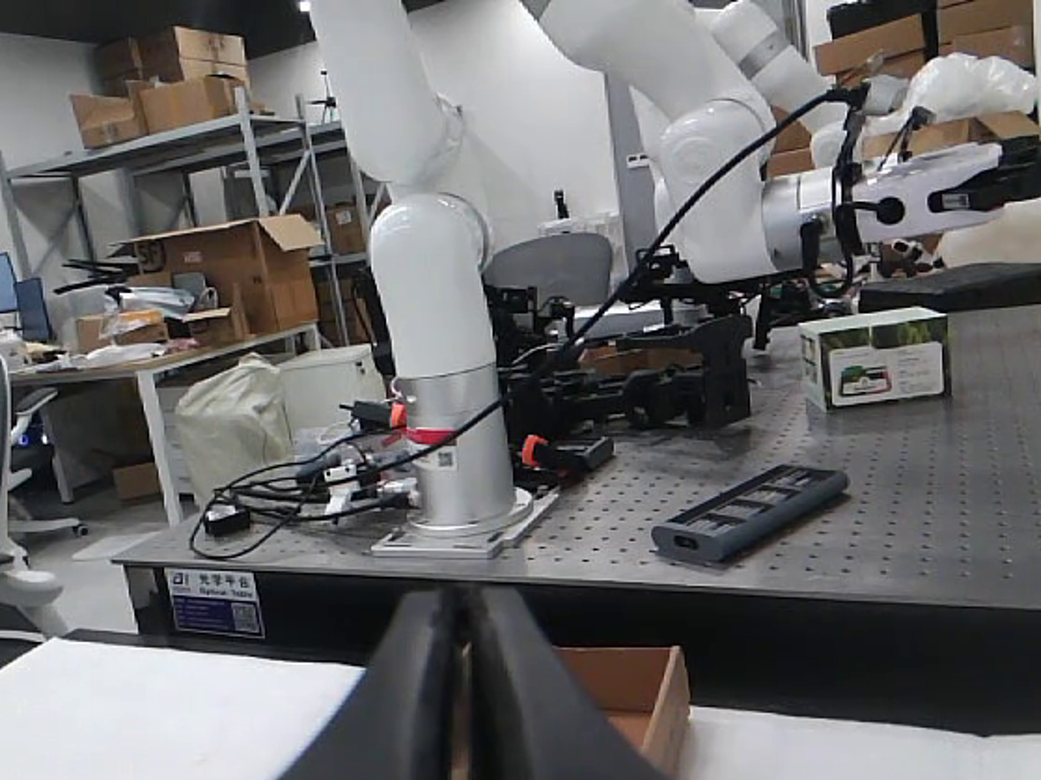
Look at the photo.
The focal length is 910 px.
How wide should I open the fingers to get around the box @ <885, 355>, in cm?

10.9 cm

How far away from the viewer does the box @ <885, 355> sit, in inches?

44.6 in

